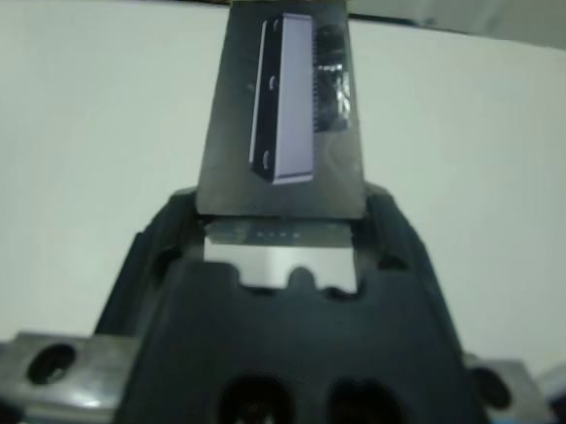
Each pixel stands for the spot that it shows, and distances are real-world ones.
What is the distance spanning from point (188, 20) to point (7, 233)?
0.360 m

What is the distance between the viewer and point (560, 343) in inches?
7.97

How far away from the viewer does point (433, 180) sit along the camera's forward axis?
0.282 m

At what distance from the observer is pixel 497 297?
216 millimetres

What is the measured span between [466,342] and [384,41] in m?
0.450

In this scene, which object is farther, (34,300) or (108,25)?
(108,25)

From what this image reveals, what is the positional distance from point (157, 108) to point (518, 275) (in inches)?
13.77

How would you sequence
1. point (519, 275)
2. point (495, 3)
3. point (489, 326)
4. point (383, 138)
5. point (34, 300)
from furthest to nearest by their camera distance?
point (495, 3), point (383, 138), point (519, 275), point (489, 326), point (34, 300)

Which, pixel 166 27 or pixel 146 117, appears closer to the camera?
pixel 146 117

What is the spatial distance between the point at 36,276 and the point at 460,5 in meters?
3.204

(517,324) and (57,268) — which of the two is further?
(517,324)

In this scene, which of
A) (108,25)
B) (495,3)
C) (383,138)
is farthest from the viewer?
(495,3)

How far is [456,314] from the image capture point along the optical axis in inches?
7.99

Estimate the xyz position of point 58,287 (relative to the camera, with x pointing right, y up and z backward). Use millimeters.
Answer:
(-136, -46, -171)

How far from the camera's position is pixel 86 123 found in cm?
25.5

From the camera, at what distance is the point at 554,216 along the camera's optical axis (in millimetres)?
281

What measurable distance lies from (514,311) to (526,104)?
13.87 inches

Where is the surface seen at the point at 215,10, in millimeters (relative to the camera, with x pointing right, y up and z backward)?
(-101, 303, -431)

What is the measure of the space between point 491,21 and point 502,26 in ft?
0.483

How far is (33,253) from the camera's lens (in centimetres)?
18.0

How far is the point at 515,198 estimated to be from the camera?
0.938 feet

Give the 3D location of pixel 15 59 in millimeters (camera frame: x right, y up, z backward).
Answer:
(-285, 163, -294)

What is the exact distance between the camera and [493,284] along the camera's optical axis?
223 millimetres
